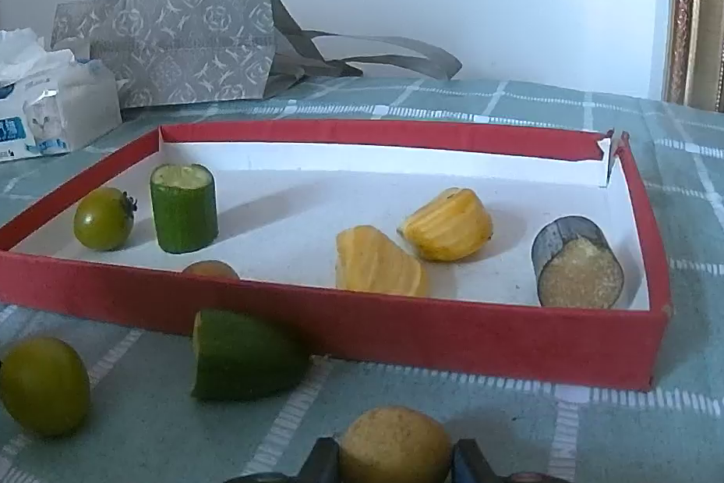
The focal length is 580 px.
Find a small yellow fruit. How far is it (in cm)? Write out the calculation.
Position in the image: (450, 229)
Endpoints: (429, 202), (468, 255)
Size in pixels = sqrt((468 - 429)^2 + (255 - 202)^2) = 66 px
Real size ≈ 3.1 cm
Distance from the camera = focal length * real size / size in pixels = 580 * 3.1 / 66 = 27.2 cm
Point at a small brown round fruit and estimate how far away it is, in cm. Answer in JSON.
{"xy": [393, 454], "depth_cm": 13.5}
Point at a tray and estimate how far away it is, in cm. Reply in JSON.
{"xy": [294, 182], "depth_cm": 35.6}
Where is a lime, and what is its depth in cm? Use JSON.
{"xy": [43, 380], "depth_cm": 17.3}
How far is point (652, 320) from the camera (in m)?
0.178
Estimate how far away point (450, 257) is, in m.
0.266
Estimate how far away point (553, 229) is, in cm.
23.0
